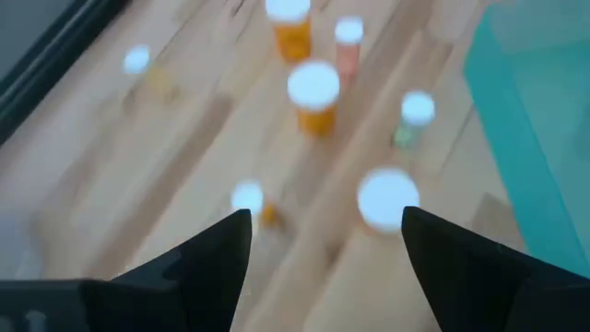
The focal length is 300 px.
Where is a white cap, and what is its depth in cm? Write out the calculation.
Location: (388, 190)
Opposite edges: (366, 223), (406, 173)
Size in the image = √((406 - 366)² + (223 - 173)²) = 64 px
True size ≈ 4.9 cm
Distance = focal length · true size / size in the image = 300 · 4.9 / 64 = 23.0 cm
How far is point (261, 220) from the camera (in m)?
0.296
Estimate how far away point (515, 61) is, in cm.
31.6
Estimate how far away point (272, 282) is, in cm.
27.9
